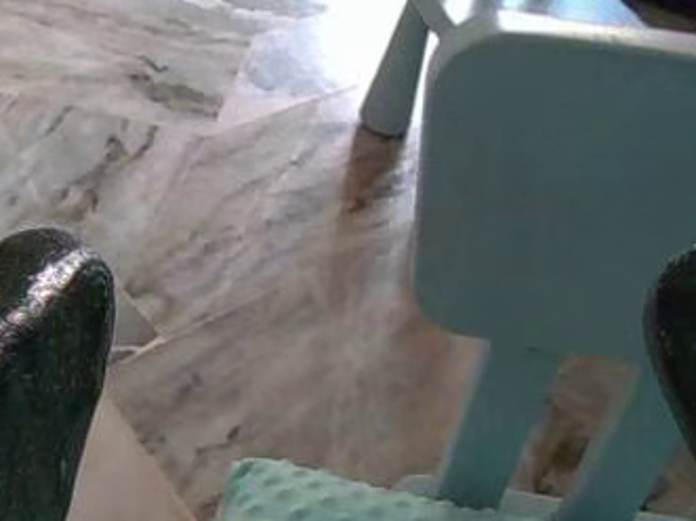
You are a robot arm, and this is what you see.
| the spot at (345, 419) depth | 39.7in. |
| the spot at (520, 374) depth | 20.5in. |
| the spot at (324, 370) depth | 41.5in. |
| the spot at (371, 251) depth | 47.5in. |
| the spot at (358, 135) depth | 54.6in. |
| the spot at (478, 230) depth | 17.6in. |
